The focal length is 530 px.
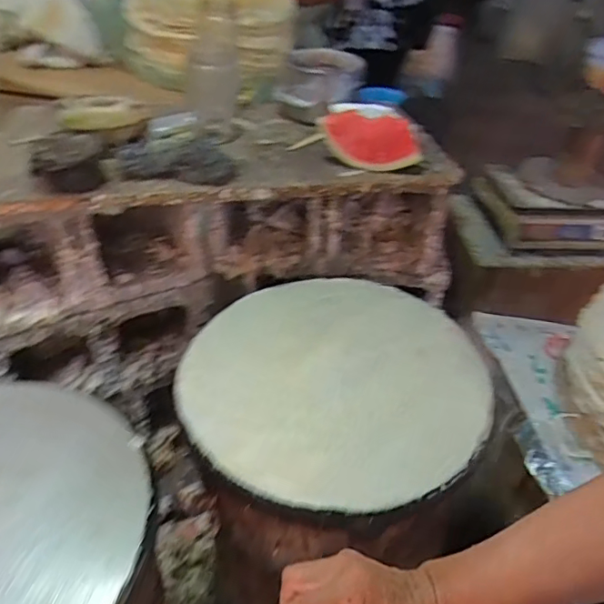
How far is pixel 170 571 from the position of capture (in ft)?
3.19

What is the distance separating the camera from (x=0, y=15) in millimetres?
1141

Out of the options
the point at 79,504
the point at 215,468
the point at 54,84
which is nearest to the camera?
the point at 79,504

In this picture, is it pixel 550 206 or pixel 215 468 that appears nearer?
pixel 215 468

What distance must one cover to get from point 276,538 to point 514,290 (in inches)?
39.80

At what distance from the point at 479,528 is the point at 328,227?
0.60m

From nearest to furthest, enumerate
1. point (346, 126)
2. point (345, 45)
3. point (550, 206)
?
point (346, 126)
point (550, 206)
point (345, 45)

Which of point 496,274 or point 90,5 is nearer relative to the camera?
point 90,5

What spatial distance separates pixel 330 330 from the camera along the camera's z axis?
71.5 centimetres

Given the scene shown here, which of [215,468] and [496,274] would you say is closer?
[215,468]

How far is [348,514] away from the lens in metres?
0.53

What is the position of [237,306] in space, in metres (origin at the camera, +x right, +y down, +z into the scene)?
(-0.089, 0.006, 0.732)

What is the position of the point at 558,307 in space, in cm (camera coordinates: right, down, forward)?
(67.5, 1.6, 138.7)

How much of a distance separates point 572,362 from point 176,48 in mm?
928

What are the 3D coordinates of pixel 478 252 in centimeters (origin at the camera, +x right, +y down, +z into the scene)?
(45.2, -12.7, 134.6)

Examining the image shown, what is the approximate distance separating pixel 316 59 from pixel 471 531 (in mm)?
886

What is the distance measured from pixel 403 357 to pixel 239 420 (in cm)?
23.6

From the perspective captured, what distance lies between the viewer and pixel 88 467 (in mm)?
534

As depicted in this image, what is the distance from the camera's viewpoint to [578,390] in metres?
0.84

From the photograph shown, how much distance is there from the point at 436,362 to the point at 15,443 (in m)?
0.50

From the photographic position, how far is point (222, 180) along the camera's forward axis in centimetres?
73.2

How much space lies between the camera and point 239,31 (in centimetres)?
104.2

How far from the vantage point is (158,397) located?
3.345 feet
